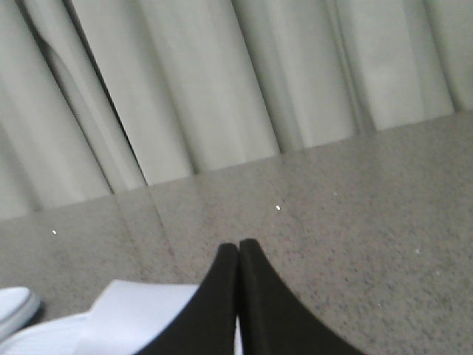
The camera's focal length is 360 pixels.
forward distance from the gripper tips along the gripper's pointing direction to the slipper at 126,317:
104mm.
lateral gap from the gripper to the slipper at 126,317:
Left by 77mm.
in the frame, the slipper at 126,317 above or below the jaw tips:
Below.
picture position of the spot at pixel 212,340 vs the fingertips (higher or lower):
Lower.
